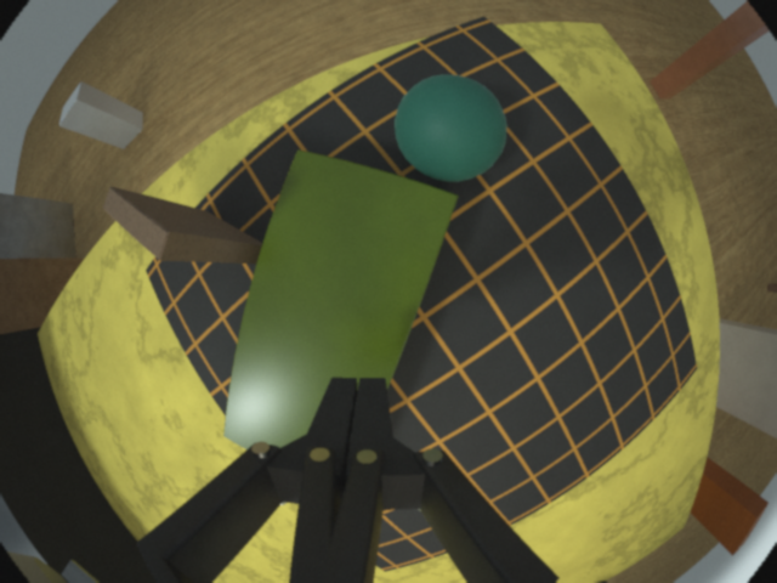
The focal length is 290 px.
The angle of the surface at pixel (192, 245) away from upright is 0°.
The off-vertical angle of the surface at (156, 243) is 89°.
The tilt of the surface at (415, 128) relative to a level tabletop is 49°.
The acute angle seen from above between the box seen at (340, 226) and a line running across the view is 70°.
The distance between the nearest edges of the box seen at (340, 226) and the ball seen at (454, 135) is 8 mm.
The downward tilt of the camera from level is 84°.
